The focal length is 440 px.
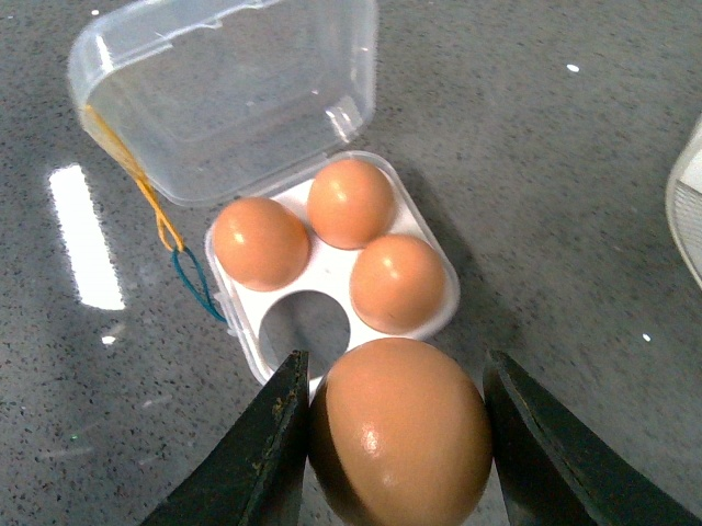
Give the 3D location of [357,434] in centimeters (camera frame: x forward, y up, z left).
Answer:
(8.3, -3.2, -0.1)

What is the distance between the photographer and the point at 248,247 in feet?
0.600

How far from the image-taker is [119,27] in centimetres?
12.1

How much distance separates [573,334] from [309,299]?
0.130 metres

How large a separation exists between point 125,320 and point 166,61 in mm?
153

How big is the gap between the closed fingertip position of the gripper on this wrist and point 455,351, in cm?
12.5

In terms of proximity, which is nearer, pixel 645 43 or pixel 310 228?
pixel 310 228

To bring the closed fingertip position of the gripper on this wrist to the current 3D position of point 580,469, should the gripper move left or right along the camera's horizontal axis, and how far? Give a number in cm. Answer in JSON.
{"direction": "right", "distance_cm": 2.6}

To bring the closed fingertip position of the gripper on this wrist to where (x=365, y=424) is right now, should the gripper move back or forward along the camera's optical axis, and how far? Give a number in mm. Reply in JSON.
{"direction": "back", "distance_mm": 17}

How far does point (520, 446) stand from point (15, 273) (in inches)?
11.19

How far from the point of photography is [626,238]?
226mm

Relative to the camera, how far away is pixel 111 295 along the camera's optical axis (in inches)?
9.41

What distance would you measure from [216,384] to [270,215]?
0.303 ft

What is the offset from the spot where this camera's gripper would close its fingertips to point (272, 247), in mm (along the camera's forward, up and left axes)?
(85, 32, 41)

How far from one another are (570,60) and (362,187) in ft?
0.583

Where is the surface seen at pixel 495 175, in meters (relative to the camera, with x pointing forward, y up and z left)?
(0.245, 0.052, -0.081)

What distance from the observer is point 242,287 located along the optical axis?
0.199m

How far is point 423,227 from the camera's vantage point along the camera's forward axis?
19.8 centimetres

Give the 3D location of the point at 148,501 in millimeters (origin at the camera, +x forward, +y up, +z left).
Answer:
(203, -109, 95)

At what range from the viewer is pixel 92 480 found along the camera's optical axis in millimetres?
209

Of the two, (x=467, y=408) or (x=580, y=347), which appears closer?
(x=467, y=408)

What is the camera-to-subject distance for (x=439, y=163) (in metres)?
0.251

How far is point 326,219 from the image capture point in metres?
0.192

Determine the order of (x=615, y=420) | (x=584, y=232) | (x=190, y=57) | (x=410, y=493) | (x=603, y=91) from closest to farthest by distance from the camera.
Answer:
(x=410, y=493)
(x=190, y=57)
(x=615, y=420)
(x=584, y=232)
(x=603, y=91)

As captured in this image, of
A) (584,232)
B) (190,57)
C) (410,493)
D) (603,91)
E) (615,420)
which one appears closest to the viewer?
(410,493)

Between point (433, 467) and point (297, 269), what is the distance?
130 mm
